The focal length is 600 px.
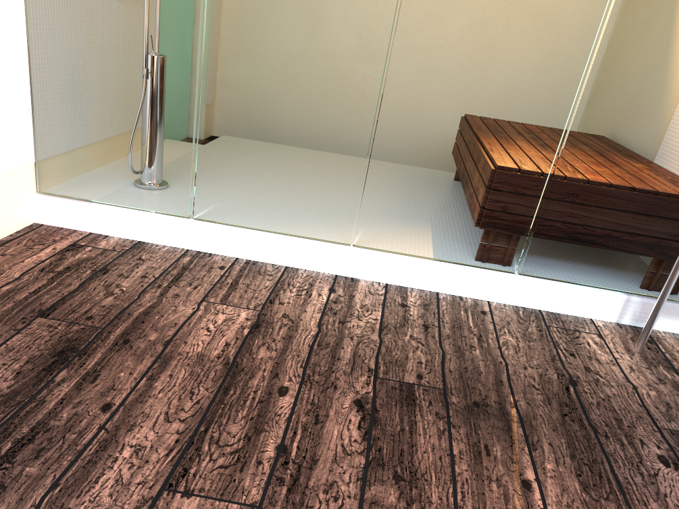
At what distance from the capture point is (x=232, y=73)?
2264mm

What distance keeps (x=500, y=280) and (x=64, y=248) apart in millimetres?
1741

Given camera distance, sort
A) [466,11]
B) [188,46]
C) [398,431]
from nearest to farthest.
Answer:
[398,431] → [466,11] → [188,46]

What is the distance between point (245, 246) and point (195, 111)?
571 mm

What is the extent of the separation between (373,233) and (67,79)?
4.38 feet

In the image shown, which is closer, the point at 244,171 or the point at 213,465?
the point at 213,465

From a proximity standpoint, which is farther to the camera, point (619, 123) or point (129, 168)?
point (129, 168)

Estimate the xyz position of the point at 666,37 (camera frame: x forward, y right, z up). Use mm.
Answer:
(2055, 1104, 732)

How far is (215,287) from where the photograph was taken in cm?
222

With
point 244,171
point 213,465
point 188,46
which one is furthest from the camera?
point 244,171

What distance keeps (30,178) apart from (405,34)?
1.61 metres

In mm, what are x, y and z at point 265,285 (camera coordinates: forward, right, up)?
(2299, -286, -121)

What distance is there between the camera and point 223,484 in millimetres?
1314

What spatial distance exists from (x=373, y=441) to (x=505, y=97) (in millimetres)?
1340

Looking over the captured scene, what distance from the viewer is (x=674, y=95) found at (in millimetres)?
2115

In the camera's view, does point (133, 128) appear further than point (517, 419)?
Yes

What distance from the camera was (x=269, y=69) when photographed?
2244mm

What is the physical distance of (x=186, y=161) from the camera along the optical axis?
7.90ft

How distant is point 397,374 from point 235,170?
3.55 ft

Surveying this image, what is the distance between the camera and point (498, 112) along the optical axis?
2.20 m

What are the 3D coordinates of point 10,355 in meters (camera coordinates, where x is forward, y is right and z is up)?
(1.64, -0.91, -0.28)

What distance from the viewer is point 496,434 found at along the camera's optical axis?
1.63 metres

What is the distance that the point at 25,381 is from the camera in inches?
60.7
